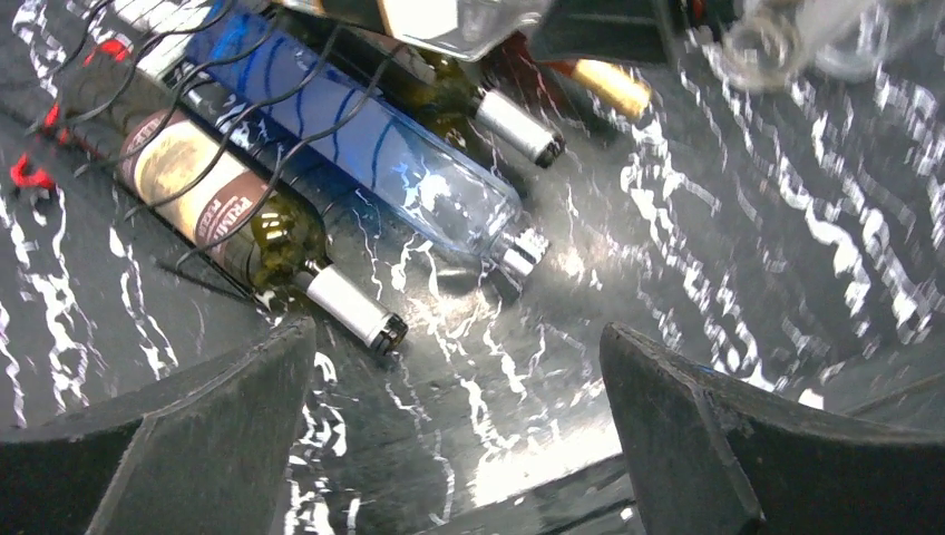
Which way the green labelled bottle at (273,255) moves to reach the blue bottle at (438,188), left or right in the image: right.
To come in line with the gripper, the gold cap at (602,77) has to travel across the image to the left.
Considering only the image's vertical axis, the way the green labelled bottle at (273,255) lies from the gold cap at (602,77) is down.
The vertical direction in the picture that takes the gold cap at (602,77) to the blue bottle at (438,188) is down.
